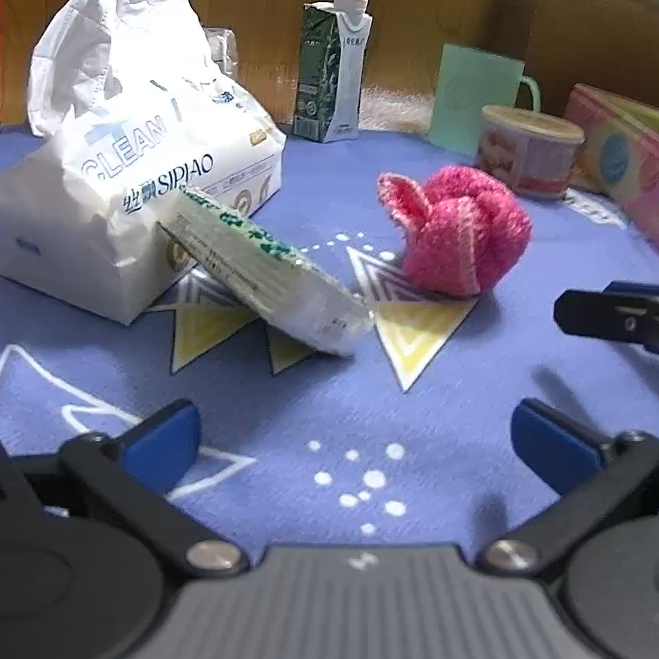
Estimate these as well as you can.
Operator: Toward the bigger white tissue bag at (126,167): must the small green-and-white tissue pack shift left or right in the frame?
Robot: Left
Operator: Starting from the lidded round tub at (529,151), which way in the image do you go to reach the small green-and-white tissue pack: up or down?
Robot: Down
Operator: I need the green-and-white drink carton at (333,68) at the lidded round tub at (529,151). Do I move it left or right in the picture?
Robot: Right
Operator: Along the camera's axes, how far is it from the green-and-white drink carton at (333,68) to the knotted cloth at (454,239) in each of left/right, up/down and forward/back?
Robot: 0.062 meters right, 0.161 meters down and 0.183 meters back
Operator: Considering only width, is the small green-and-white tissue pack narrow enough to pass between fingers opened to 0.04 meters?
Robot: Yes
